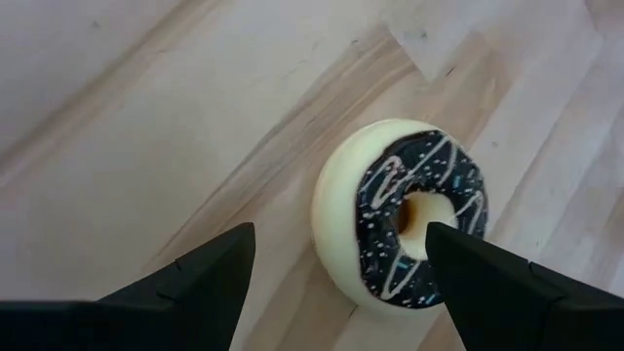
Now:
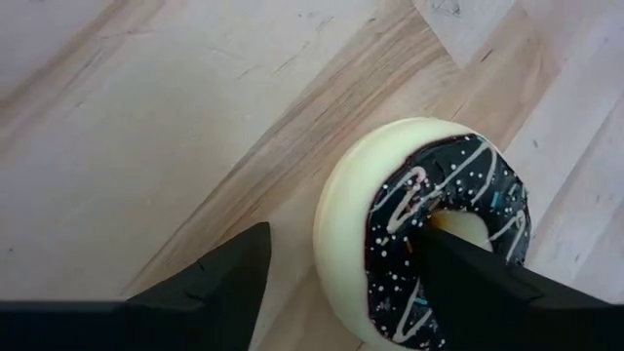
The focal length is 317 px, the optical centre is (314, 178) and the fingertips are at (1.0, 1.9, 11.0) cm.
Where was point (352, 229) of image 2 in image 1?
[344, 206]
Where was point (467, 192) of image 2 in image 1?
[434, 176]
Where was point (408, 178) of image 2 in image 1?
[386, 165]
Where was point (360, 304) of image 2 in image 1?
[353, 268]
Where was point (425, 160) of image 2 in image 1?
[400, 151]
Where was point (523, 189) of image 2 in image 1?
[479, 174]
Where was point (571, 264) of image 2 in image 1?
[534, 248]
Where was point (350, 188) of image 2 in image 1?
[341, 174]
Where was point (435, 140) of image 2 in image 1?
[407, 135]
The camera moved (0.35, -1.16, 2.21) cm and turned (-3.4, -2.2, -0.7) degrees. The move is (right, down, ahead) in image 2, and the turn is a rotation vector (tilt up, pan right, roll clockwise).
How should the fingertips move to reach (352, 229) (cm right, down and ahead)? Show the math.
Same point in image 1: (344, 206)
Lens distortion: small
Corrected for the turn = (344, 206) rotated by (3.4, 2.2, 0.7) degrees = (356, 188)
Parallax in y = 188 - 229 = -41 px
Pixels from centre = 188 - 178 = 10 px
Depth = (focal length * move down - pixels from centre * move ahead) / parallax = (317 * (-1.16) - 10 * 2.21) / (-41) = (-367.72 - 22.1) / (-41) = -389.82 / (-41) = 9.5 cm
Right of the camera = (x - centre x) * depth / focal length = (352 - 314) * 9.5 / 317 = 1.1 cm
Down from the camera = (y - centre y) * depth / focal length = (229 - 178) * 9.5 / 317 = 1.5 cm
Offset = (right, down, depth) - fingertips = (1.1, 1.5, 9.5) - (1.0, 1.9, 11.0) = (0.1, -0.4, -1.5) cm
Between the fingers? yes
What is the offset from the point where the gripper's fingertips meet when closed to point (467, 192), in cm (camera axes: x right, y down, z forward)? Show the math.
Same point in image 1: (434, 176)
Lens distortion: small
Corrected for the turn = (434, 176) rotated by (3.4, 2.2, 0.7) degrees = (449, 159)
Parallax in y = 159 - 192 = -33 px
Pixels from centre = 159 - 178 = -19 px
Depth = (focal length * move down - pixels from centre * move ahead) / parallax = (317 * (-1.16) - (-19) * 2.21) / (-33) = (-367.72 - (-41.99)) / (-33) = -325.73 / (-33) = 9.9 cm
Right of the camera = (x - centre x) * depth / focal length = (467 - 314) * 9.9 / 317 = 4.8 cm
Down from the camera = (y - centre y) * depth / focal length = (192 - 178) * 9.9 / 317 = 0.4 cm
Offset = (right, down, depth) - fingertips = (4.8, 0.4, 9.9) - (1.0, 1.9, 11.0) = (3.8, -1.5, -1.1) cm
Between the fingers? maybe
